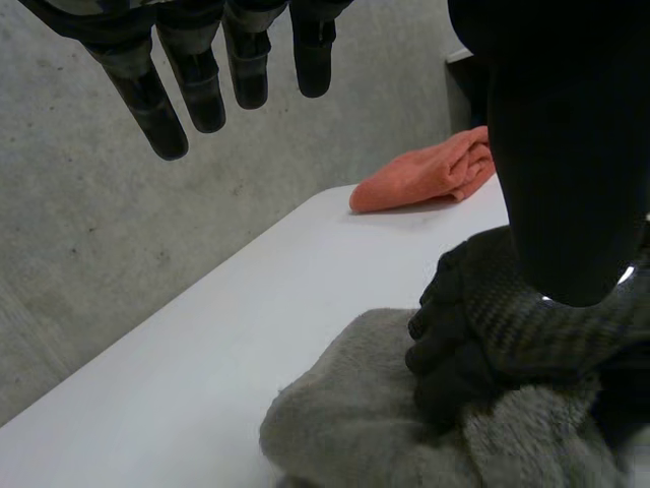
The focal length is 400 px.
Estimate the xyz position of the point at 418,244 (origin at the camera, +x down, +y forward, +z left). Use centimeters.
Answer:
(-0.4, 52.7, -12.3)

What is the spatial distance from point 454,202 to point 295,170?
0.441 meters

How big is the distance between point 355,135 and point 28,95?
771 mm

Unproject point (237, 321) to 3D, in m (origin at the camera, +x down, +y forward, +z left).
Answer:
(0.097, 0.522, 0.116)

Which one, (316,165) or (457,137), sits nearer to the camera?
(457,137)

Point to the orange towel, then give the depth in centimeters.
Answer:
[426,172], 59.3 centimeters

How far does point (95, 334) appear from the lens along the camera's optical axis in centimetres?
60.3

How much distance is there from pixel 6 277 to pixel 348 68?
3.057ft

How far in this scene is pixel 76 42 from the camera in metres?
0.593

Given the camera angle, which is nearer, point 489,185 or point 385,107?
point 489,185

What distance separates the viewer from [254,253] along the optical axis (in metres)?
0.751

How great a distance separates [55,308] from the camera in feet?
1.850

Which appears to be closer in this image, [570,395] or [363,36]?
[570,395]

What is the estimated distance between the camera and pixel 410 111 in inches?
54.14

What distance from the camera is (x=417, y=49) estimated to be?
1.424 m

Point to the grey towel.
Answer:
(345,406)

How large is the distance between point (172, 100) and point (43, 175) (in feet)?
0.826

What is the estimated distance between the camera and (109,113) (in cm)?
62.5

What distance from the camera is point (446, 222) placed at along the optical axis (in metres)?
0.558
